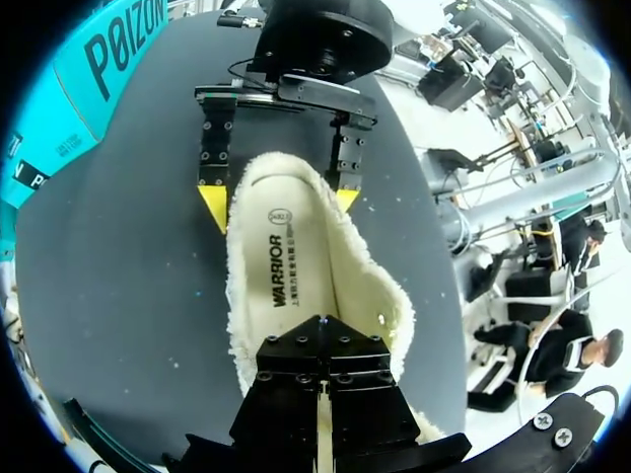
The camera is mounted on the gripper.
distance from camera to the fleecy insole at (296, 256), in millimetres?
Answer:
About 153 mm.
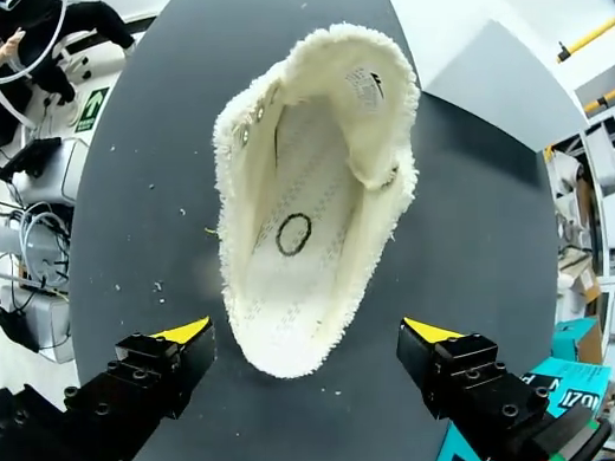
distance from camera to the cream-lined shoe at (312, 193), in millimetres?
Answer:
About 185 mm.
